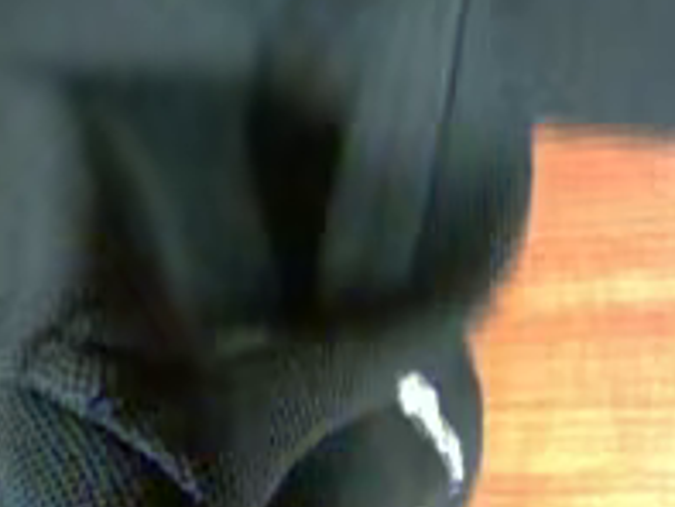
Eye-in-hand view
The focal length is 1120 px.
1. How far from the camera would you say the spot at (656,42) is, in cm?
approximately 19.5 centimetres
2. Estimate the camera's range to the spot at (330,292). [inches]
approximately 8.5 inches
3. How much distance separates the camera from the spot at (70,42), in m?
approximately 0.225 metres
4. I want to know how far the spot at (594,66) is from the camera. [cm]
approximately 19.8 centimetres
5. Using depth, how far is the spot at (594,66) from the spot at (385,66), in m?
approximately 0.035 metres
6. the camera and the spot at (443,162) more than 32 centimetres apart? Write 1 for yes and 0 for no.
0
